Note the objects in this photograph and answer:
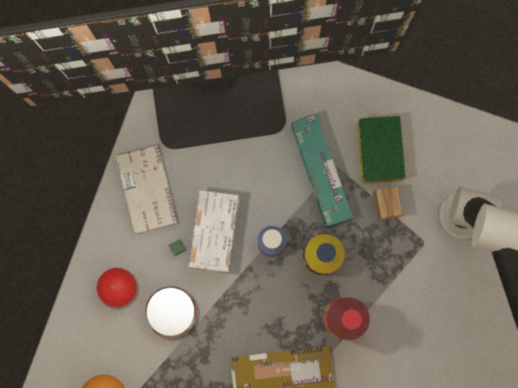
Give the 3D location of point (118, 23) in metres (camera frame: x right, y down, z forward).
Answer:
(-0.172, -0.210, 1.119)

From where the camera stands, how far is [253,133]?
5.155 ft

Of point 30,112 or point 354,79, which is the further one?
point 30,112

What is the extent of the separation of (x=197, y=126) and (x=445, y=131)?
1.408ft

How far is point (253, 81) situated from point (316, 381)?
523 mm

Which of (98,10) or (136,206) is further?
(98,10)

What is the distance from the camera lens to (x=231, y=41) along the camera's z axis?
1270mm

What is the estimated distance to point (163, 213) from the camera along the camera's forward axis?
5.057 ft

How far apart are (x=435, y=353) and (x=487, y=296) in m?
0.131

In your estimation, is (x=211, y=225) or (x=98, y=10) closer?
(x=211, y=225)

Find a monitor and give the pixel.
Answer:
(197, 56)

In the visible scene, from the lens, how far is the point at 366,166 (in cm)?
153.5

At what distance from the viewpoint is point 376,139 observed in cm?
154.0

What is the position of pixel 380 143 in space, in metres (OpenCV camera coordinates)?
(0.204, -0.085, 1.540)

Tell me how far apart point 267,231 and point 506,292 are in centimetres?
39.8

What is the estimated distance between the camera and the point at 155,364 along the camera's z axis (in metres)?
1.536

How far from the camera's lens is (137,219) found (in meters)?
1.541

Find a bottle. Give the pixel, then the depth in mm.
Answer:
(346, 318), 1367 mm

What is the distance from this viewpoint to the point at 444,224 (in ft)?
5.006
